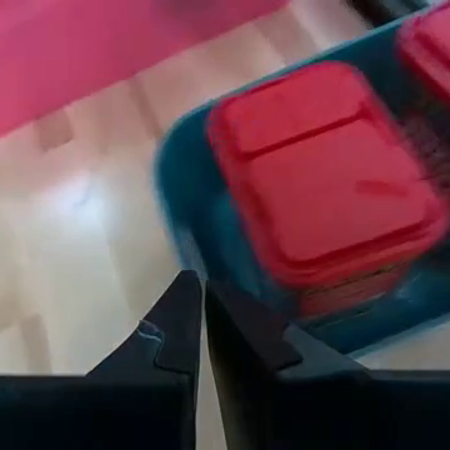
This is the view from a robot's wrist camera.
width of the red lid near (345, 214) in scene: 4.7 cm
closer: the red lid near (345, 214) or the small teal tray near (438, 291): the red lid
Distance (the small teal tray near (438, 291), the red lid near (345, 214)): 8.7 cm
